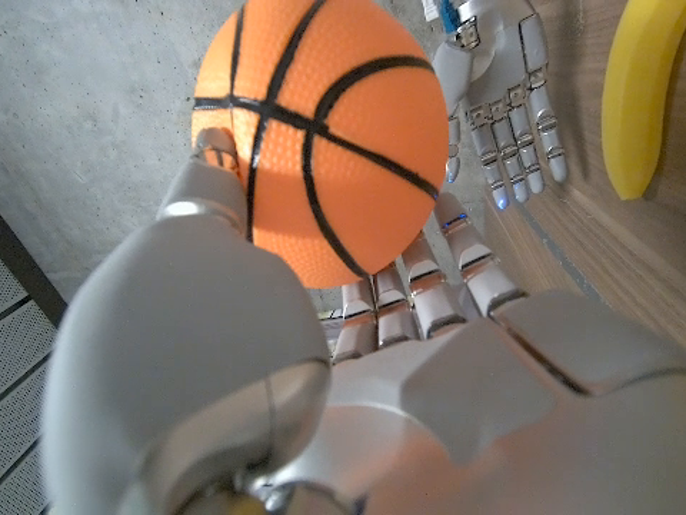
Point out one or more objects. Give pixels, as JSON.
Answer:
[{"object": "ball", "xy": [322, 136]}]

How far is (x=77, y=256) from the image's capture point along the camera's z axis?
1118mm

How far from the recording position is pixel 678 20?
19.7 cm

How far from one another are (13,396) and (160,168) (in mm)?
874

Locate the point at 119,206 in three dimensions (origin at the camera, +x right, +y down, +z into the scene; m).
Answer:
(-0.683, -0.142, 0.995)

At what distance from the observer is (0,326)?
1062mm

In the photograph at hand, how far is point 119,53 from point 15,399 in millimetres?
1064

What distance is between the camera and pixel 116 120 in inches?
34.51

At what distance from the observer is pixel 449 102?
330 millimetres

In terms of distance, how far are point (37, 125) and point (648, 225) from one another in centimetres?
132.1

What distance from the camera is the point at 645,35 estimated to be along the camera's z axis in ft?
0.678

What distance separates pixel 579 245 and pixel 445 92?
8.66 inches

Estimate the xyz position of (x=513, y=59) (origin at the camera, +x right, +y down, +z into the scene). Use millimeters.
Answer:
(174, -185, 324)

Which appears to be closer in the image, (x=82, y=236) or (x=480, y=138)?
(x=480, y=138)

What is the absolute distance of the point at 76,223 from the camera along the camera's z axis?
1.055 meters

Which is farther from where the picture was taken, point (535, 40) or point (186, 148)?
point (186, 148)

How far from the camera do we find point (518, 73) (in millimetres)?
327

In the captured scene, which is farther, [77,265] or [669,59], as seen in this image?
[77,265]
